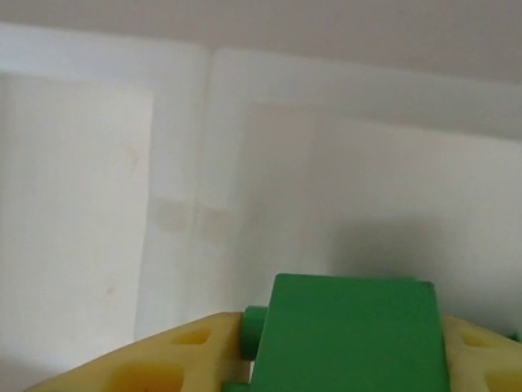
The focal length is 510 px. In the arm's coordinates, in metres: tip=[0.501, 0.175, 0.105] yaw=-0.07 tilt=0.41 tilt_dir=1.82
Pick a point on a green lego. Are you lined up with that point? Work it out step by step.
Green lego: pixel (344, 374)
Where the gripper would land: (335, 342)
Offset right in the picture ≈ 0.004 m
Offset up in the picture ≈ 0.004 m
Picture right, in the arm's axes = (cos(yaw), sin(yaw)) = (cos(-0.07), sin(-0.07)) = (0.998, -0.070)
Picture up, in the arm's axes = (-sin(yaw), cos(yaw)) = (0.070, 0.998)
Move = offset right · picture right + offset up · picture up = 0.004 · (0.998, -0.070) + 0.004 · (0.070, 0.998) = (0.004, 0.004) m
Target = tip + move = (0.501, 0.175) + (0.004, 0.004) = (0.505, 0.179) m
Length of the move = √(0.004² + 0.004²) = 0.006 m
Lined up (within 0.02 m)? 0.006 < 0.02, so yes
